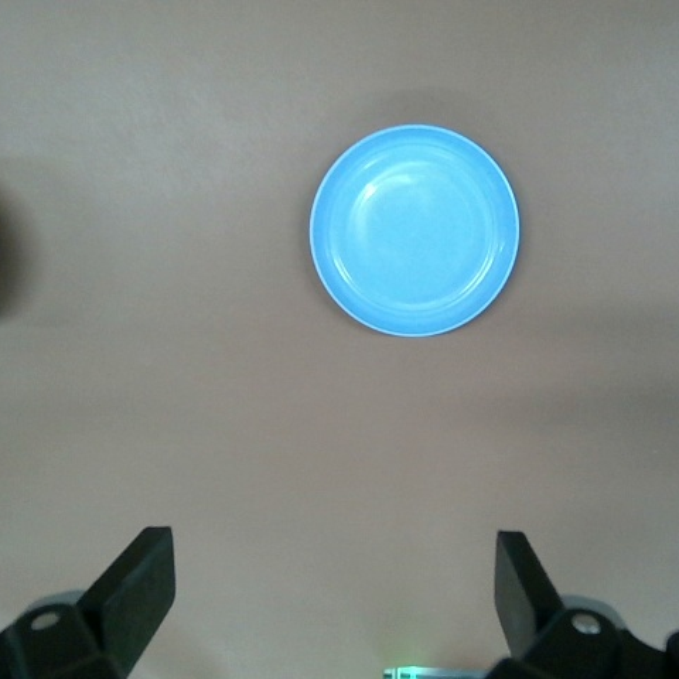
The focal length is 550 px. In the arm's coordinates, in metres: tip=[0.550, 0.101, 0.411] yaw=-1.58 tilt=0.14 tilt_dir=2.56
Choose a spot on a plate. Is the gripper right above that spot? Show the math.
Plate: at (415, 222)
Where the gripper would land: (391, 309)
Gap right in the picture ~ 0.024 m
Gap up in the picture ~ 0.085 m
Picture right, in the arm's axes = (cos(yaw), sin(yaw)) = (cos(-1.58), sin(-1.58)) = (-0.009, -1.000)
Picture up, in the arm's axes = (-sin(yaw), cos(yaw)) = (1.000, -0.009)
Move = gap right * picture right + gap up * picture up = 0.024 * (-0.009, -1.000) + 0.085 * (1.000, -0.009) = (0.085, -0.025) m
Goal = tip + move = (0.550, 0.101) + (0.085, -0.025) = (0.635, 0.076) m
Distance to move = sqrt(0.085**2 + (-0.025)**2) = 0.089 m
Lined up (within 0.02 m)? 0.089 >= 0.02, so no
